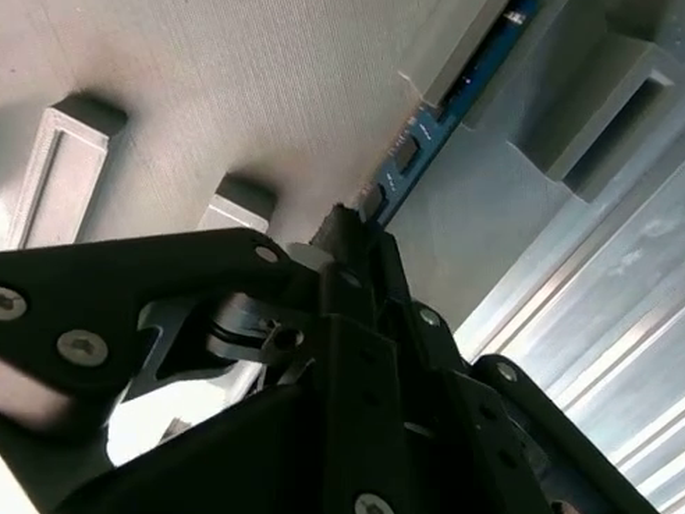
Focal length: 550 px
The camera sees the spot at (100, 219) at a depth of 165 millimeters.
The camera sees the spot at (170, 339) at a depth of 102 millimeters.
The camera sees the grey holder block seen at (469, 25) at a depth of 123 millimeters.
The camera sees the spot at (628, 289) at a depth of 185 millimeters.
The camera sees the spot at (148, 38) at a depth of 142 millimeters.
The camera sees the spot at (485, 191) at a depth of 164 millimeters.
